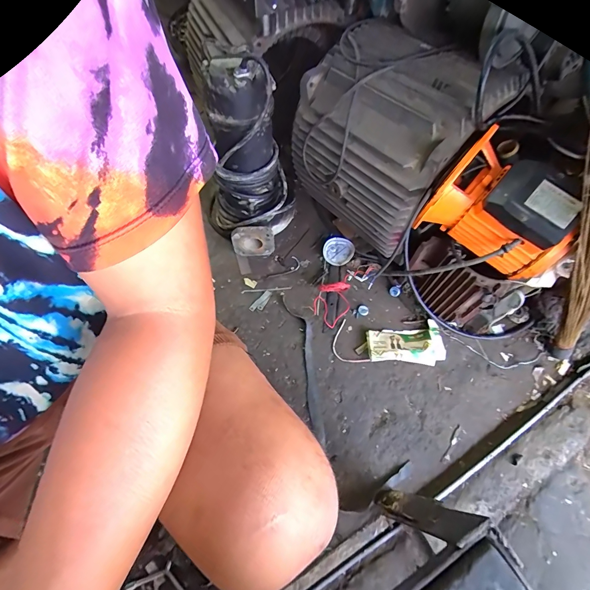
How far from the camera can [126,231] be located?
18.3cm

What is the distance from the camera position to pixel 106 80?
0.485 feet

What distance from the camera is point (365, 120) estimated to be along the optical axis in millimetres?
647

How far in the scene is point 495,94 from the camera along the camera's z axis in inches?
21.01

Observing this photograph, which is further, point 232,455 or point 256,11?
point 256,11

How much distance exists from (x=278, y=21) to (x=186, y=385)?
2.536 ft

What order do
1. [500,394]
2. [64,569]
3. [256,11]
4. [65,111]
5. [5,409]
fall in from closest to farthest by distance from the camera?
[65,111]
[64,569]
[5,409]
[256,11]
[500,394]

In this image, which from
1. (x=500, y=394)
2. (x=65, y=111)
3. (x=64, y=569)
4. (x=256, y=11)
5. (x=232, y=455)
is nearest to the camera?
(x=65, y=111)

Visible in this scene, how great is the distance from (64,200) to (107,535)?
18.6 cm

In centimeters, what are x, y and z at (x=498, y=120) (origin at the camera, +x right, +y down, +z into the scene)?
(36.8, -31.5, 57.8)

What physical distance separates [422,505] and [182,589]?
0.476 meters

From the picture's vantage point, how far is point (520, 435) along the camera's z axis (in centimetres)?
71.6

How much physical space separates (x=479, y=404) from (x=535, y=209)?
0.454 metres

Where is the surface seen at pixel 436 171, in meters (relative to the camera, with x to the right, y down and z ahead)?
(0.253, -0.220, 0.570)

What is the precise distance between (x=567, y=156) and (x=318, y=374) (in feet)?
2.323

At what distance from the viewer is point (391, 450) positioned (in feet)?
2.309

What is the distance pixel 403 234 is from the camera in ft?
2.203

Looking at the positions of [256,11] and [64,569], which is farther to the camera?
[256,11]

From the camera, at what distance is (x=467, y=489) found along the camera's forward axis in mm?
676

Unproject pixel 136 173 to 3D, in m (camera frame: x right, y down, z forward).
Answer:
(-0.086, -0.066, 0.173)

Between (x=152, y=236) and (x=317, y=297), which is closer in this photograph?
(x=152, y=236)

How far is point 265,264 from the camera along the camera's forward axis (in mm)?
921
